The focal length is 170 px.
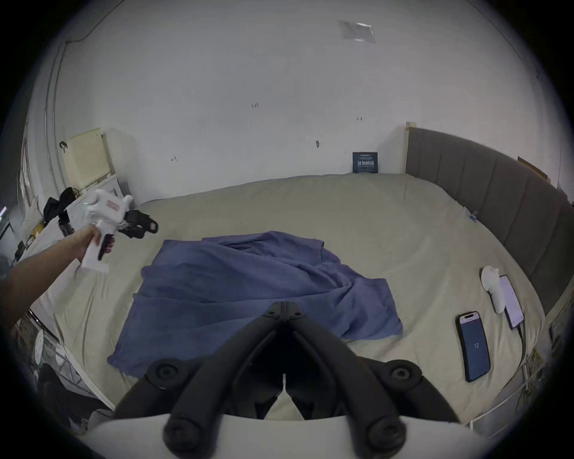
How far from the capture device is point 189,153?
94.6 cm

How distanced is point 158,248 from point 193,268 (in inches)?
10.57

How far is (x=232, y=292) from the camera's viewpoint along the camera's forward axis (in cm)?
32.6

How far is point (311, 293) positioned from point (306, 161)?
0.879m

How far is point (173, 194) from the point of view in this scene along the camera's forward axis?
111.1 centimetres

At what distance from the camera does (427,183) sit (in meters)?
0.645

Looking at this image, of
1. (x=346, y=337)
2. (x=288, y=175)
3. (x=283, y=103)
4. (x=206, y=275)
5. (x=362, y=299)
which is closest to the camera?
(x=346, y=337)

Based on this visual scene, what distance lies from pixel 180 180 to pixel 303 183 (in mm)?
894

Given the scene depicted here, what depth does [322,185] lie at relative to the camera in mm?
810

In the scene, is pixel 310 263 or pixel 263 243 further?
pixel 263 243

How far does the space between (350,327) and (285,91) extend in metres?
1.083

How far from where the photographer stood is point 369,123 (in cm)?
83.6

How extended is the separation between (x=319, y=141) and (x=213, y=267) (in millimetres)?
908

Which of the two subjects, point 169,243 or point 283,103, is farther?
point 283,103

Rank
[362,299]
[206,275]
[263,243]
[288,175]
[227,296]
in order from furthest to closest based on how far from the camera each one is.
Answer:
[288,175], [263,243], [206,275], [227,296], [362,299]

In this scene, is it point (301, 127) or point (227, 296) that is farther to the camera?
point (301, 127)

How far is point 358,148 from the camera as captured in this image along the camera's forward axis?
93.3cm

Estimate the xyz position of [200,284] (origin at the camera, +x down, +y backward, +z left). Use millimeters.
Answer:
(125, -347, 199)

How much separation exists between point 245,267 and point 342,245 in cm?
24.8

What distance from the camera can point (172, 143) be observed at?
898 millimetres

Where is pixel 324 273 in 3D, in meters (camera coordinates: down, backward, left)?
(0.088, -0.329, -0.076)

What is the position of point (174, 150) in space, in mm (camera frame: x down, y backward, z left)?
(-549, -926, 776)

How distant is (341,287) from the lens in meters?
0.296
